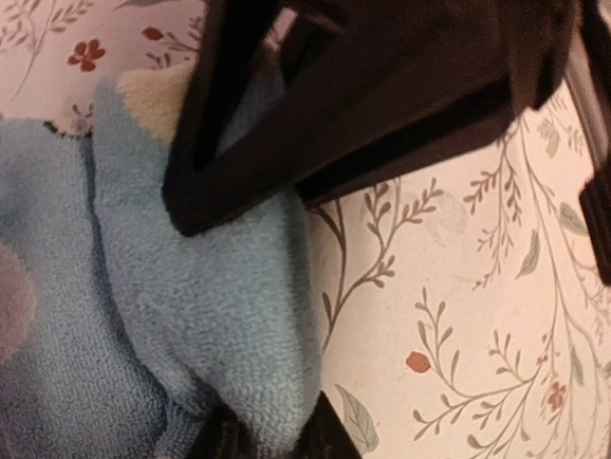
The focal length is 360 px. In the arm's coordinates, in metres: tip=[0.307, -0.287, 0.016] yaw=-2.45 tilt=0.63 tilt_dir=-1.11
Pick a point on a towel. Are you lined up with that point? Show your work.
Towel: pixel (99, 328)
Where the gripper would land, going straight down: (273, 404)
Gap right in the image ≈ -0.052 m
Gap up in the image ≈ 0.020 m
Image right, in the arm's axes = (cos(yaw), sin(yaw)) = (cos(-2.45), sin(-2.45)) = (-0.770, -0.638)
Image up, in the arm's axes = (-sin(yaw), cos(yaw)) = (0.638, -0.770)
Move = gap right × image right + gap up × image up = -0.052 × (-0.770, -0.638) + 0.020 × (0.638, -0.770) = (0.053, 0.018) m
Target = tip + move = (0.307, -0.287) + (0.053, 0.018) = (0.360, -0.269) m
Length of the move = √(0.053² + 0.018²) = 0.056 m
Lined up (within 0.02 m)? 0.056 ≥ 0.02, so no
